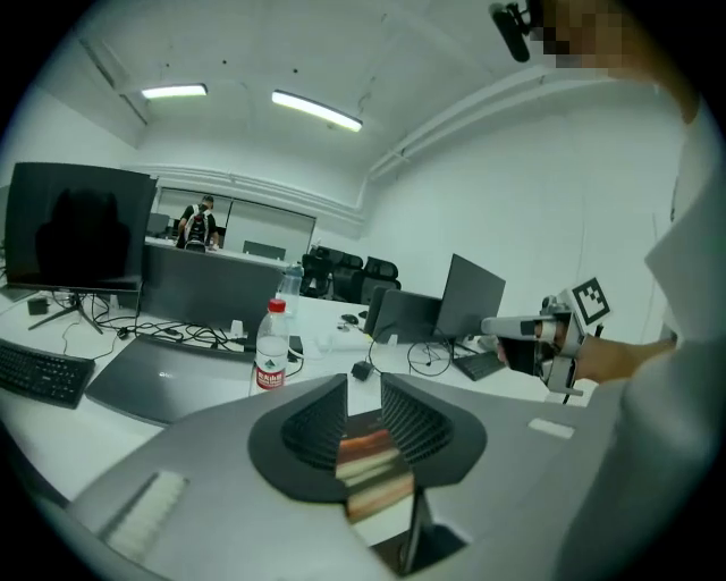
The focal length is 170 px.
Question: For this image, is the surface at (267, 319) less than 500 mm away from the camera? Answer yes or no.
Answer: Yes.

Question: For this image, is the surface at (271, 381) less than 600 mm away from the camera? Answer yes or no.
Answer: Yes.

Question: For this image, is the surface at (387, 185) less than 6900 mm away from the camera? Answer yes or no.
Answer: Yes.

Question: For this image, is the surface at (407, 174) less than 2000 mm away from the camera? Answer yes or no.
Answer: No.

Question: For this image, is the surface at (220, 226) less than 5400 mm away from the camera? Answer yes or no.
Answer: Yes.

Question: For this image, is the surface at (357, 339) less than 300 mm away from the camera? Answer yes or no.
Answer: No.

